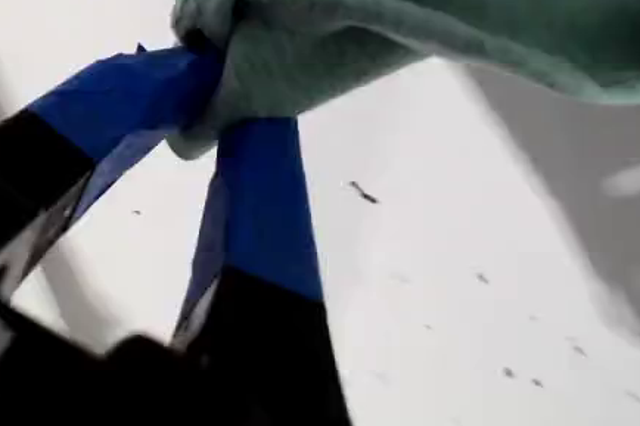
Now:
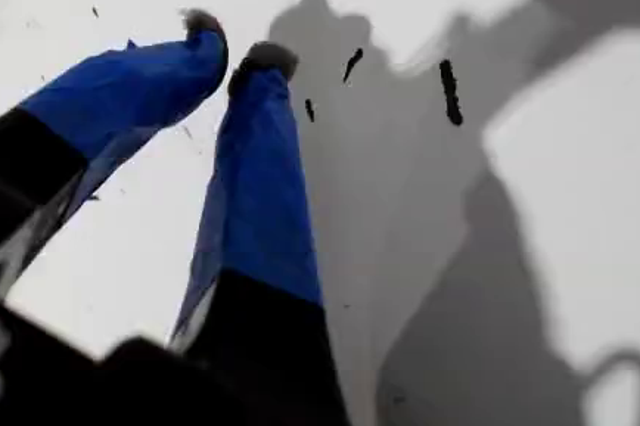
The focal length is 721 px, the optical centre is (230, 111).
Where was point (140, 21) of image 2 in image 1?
[534, 305]
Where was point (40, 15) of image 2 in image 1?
[407, 289]
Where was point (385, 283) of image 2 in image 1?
out of view
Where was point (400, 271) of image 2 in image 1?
out of view
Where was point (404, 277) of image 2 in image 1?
out of view
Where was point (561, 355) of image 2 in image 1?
out of view
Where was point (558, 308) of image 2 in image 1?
out of view
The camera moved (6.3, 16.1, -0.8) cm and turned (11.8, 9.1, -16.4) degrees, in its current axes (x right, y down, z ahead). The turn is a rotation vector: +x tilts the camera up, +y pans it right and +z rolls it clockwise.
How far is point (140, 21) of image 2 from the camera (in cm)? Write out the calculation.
In image 1: (534, 305)
Lens distortion: small
Corrected for the turn = (534, 305) rotated by (-11.8, -9.1, 16.4) degrees = (339, 528)
Parallax in y = 528 - 21 = 507 px
Pixels from centre = 528 - 111 = 417 px
Depth = (focal length * move down - pixels from centre * move ahead) / parallax = (721 * 16.1 - 417 * (-0.8)) / 507 = (11608.1 - (-333.6)) / 507 = 11941.7 / 507 = 23.6 cm
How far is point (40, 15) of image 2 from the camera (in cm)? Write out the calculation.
In image 1: (407, 289)
Lens distortion: small
Corrected for the turn = (407, 289) rotated by (-11.8, -9.1, 16.4) degrees = (217, 480)
Parallax in y = 480 - 15 = 465 px
Pixels from centre = 480 - 111 = 369 px
Depth = (focal length * move down - pixels from centre * move ahead) / parallax = (721 * 16.1 - 369 * (-0.8)) / 465 = (11608.1 - (-295.2)) / 465 = 11903.3 / 465 = 25.6 cm
